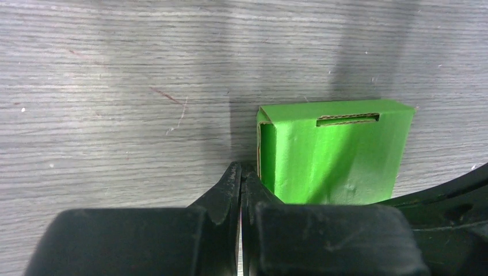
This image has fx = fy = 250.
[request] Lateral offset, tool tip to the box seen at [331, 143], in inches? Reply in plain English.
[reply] Close to 1.9 inches right.
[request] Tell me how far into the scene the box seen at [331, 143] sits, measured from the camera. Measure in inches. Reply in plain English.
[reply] I'd estimate 5.0 inches.
